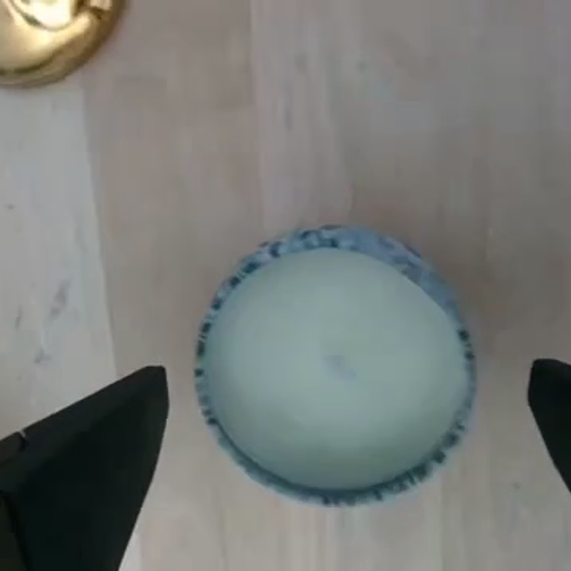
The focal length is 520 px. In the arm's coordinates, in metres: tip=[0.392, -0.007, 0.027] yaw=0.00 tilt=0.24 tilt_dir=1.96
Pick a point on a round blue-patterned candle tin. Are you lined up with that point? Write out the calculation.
Round blue-patterned candle tin: at (337, 373)
Where the gripper would land: (345, 378)
Error right in the image ≈ -0.001 m
Error up in the image ≈ 0.001 m
Image right, in the arm's axes = (cos(yaw), sin(yaw)) = (cos(0.00), sin(0.00)) = (1.000, 0.000)
Image up, in the arm's axes = (-sin(yaw), cos(yaw)) = (0.000, 1.000)
Move = error right × image right + error up × image up = -0.001 × (1.000, 0.000) + 0.001 × (0.000, 1.000) = (-0.001, 0.001) m
New position = tip + move = (0.392, -0.007) + (-0.001, 0.001) = (0.391, -0.006) m
Distance to move = √((-0.001)² + 0.001²) = 0.001 m
Lined up (within 0.02 m)? 0.001 < 0.02, so yes
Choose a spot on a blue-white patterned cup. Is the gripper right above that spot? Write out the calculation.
Blue-white patterned cup: at (270, 465)
Where the gripper would land: (345, 378)
Error right in the image ≈ -0.016 m
Error up in the image ≈ -0.021 m
Image right, in the arm's axes = (cos(yaw), sin(yaw)) = (cos(0.00), sin(0.00)) = (1.000, 0.000)
Image up, in the arm's axes = (-sin(yaw), cos(yaw)) = (0.000, 1.000)
Move = error right × image right + error up × image up = -0.016 × (1.000, 0.000) + (-0.021) × (0.000, 1.000) = (-0.016, -0.021) m
New position = tip + move = (0.392, -0.007) + (-0.016, -0.021) = (0.376, -0.028) m
Distance to move = √((-0.016)² + (-0.021)²) = 0.026 m
Lined up (within 0.02 m)? 0.026 ≥ 0.02, so no
